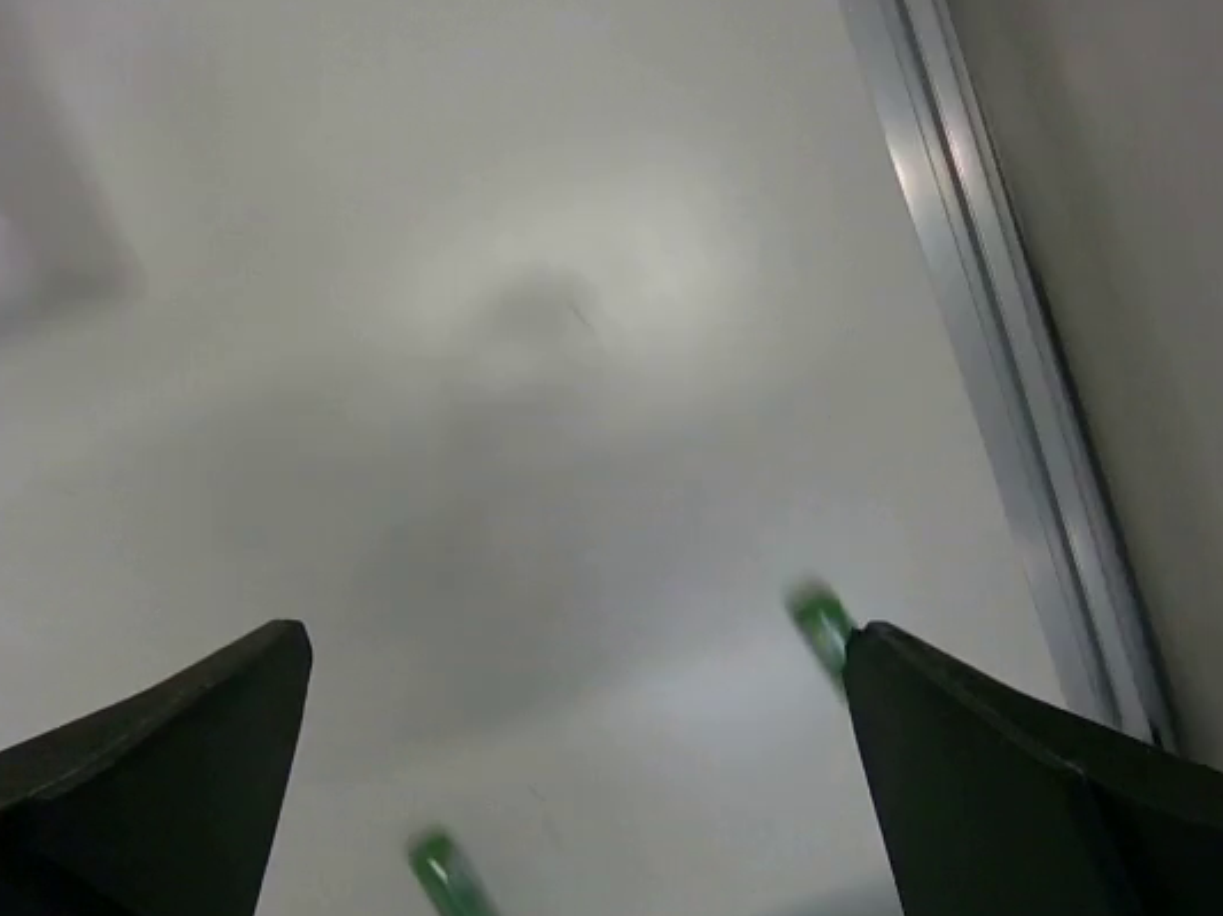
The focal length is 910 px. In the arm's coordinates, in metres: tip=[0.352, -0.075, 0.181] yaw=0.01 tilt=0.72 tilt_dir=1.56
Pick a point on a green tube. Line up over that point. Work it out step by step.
Green tube: pixel (443, 868)
Spot straight below the gripper: (568, 484)
Offset right in the image ≈ -0.052 m
Offset up in the image ≈ -0.158 m
Image right, in the arm's axes = (cos(yaw), sin(yaw)) = (cos(0.01), sin(0.01)) = (1.000, 0.010)
Image up, in the arm's axes = (-sin(yaw), cos(yaw)) = (-0.010, 1.000)
Move = offset right × image right + offset up × image up = -0.052 × (1.000, 0.010) + (-0.158) × (-0.010, 1.000) = (-0.050, -0.159) m
New position = tip + move = (0.352, -0.075) + (-0.050, -0.159) = (0.302, -0.234) m
Distance to move = √((-0.050)² + (-0.159)²) = 0.167 m
Lined up to begin with (within 0.02 m)? 0.167 ≥ 0.02, so no
